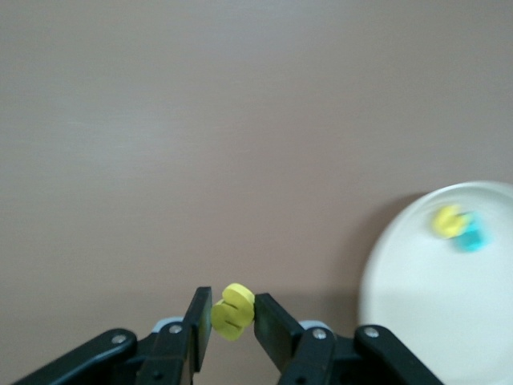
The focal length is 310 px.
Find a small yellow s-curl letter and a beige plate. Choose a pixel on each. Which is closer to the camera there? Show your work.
Small yellow s-curl letter: at (232, 310), depth: about 14.2 cm
Beige plate: at (416, 320), depth: about 25.4 cm
Compare the depths: 14.2 < 25.4
Answer: small yellow s-curl letter
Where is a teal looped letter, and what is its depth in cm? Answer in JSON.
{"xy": [473, 237], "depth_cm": 26.2}
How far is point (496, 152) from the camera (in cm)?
28.0
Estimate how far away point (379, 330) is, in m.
0.108
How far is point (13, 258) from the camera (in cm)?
22.8
